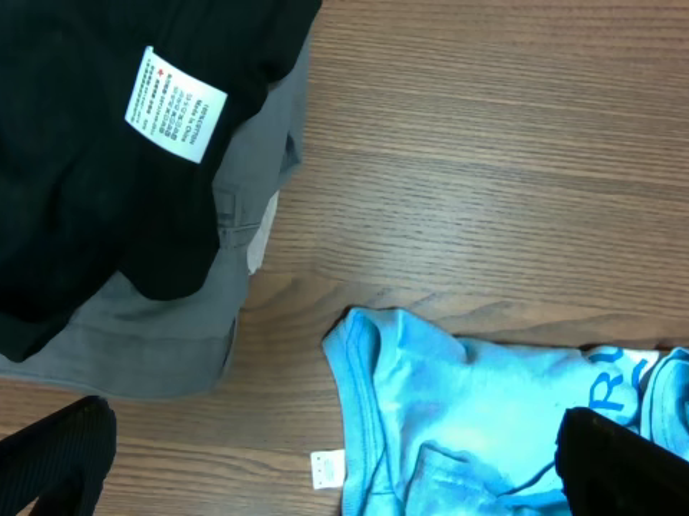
<question>With respect to the blue cloth @ [457, 402], is the small white tag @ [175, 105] on the right or the left as seen in the photo?
a) right
b) left</question>
<answer>b) left</answer>
<question>Taking the small white tag as the reference, is the blue cloth @ [457, 402] closer or farther from the camera's point of view?
a) closer
b) farther</question>
<answer>b) farther</answer>
<question>The gripper stays where it is. In which sideways direction in the picture should the black cloth @ [36, 201] be moved to line up with it?
a) right
b) left</question>
<answer>a) right</answer>
<question>To get the small white tag to the blue cloth @ [457, 402], which way does it have to go in the frame: down or up?
a) up
b) down</question>
<answer>b) down</answer>
<question>With respect to the small white tag, does the black cloth @ [36, 201] appear down or up in the frame?
a) down
b) up</question>
<answer>a) down</answer>
<question>When the black cloth @ [36, 201] is the comparison point, does the blue cloth @ [457, 402] sit farther from the camera or closer to it?
a) closer
b) farther</question>
<answer>b) farther</answer>
